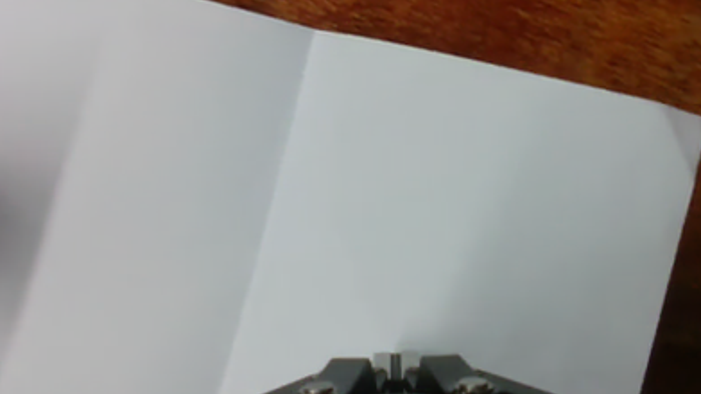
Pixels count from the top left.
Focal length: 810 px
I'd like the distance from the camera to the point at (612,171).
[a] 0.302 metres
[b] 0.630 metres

a

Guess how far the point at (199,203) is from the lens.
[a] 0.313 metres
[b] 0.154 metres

a

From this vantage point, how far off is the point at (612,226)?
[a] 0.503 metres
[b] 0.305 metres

b

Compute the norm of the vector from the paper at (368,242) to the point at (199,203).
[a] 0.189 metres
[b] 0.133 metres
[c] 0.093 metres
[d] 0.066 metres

d

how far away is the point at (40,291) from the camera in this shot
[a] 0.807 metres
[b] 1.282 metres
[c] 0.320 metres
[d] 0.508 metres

c

